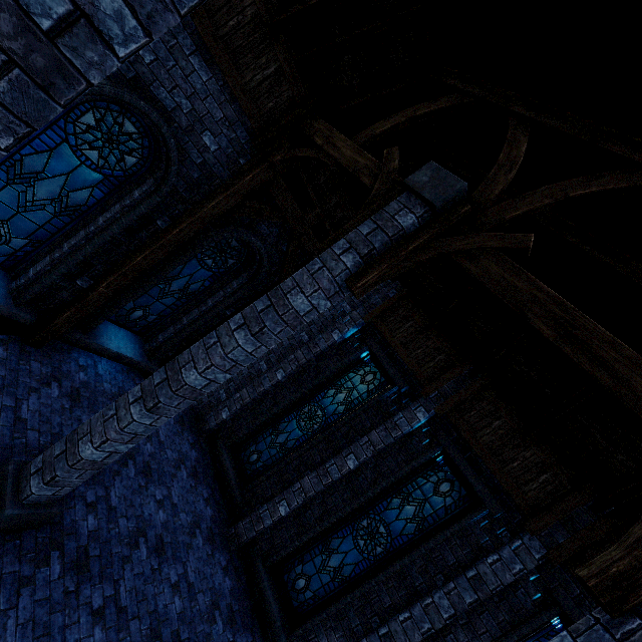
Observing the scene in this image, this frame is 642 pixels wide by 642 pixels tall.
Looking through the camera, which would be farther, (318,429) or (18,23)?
(318,429)

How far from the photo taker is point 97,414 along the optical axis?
422 cm

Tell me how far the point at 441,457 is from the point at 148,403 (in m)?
6.20

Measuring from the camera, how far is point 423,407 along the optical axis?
7.36 m

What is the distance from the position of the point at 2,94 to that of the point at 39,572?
5613mm

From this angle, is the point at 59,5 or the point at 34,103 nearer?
the point at 59,5

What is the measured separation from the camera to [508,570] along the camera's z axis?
5691mm

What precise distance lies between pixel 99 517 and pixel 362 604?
523 cm

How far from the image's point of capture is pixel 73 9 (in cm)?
154

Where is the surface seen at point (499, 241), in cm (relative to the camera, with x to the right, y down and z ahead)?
(194, -87, 349)

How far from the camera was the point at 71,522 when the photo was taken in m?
4.96

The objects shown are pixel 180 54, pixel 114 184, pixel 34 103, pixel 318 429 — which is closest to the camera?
pixel 34 103

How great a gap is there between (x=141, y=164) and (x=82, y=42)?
472cm

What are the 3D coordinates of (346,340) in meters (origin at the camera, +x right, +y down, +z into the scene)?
(0.73, 0.56, 9.12)

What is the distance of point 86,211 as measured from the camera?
5.80 meters

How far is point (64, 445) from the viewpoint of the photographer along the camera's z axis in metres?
4.18

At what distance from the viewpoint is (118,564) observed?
518cm

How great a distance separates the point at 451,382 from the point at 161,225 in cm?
699

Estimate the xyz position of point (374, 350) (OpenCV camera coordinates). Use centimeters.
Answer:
(142, 79, 852)

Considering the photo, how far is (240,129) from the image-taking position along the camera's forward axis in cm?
568

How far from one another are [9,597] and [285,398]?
19.5ft

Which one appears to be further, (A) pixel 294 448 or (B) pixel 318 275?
(A) pixel 294 448

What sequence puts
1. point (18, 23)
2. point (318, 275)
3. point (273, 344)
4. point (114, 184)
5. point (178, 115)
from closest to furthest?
point (18, 23), point (318, 275), point (273, 344), point (178, 115), point (114, 184)
